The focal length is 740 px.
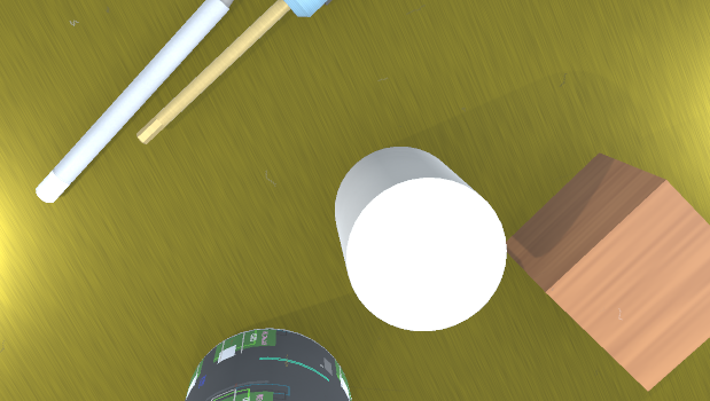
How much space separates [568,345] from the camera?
305mm

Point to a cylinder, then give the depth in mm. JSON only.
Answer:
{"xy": [418, 240], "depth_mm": 226}

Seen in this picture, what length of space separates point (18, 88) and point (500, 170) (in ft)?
0.600

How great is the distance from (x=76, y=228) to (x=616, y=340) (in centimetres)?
19.8

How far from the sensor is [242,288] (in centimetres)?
28.8

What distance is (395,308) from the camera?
23.1cm

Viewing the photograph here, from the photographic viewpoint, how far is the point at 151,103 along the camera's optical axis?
268mm

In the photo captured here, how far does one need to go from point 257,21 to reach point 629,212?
138 mm

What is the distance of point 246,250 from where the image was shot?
284mm

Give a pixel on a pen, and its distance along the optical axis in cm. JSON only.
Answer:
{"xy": [141, 87], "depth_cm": 25.9}

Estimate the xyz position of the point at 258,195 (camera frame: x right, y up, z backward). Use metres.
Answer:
(-0.037, 0.002, -0.280)

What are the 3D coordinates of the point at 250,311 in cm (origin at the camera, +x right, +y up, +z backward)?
(-4.1, -4.4, -29.0)

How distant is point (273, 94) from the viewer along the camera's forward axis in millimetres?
271

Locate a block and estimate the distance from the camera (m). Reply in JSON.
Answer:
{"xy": [633, 266], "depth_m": 0.243}

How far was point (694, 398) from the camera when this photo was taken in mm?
315

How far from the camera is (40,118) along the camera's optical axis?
26.6 cm
